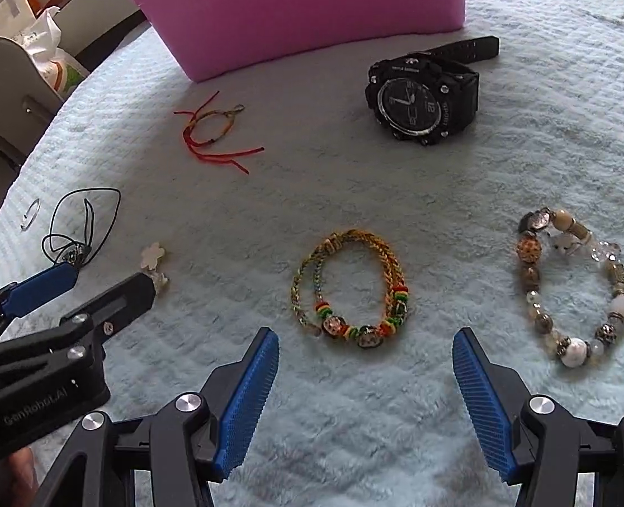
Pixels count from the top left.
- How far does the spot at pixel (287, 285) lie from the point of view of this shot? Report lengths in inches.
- approximately 6.4 in
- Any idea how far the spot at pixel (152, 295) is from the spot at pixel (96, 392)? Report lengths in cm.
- approximately 6.8 cm
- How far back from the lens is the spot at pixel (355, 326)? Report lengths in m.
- approximately 0.141 m
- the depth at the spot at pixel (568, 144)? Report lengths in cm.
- approximately 15.1 cm
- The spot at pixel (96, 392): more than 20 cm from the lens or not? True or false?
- false
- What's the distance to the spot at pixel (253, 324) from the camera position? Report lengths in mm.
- approximately 158 mm
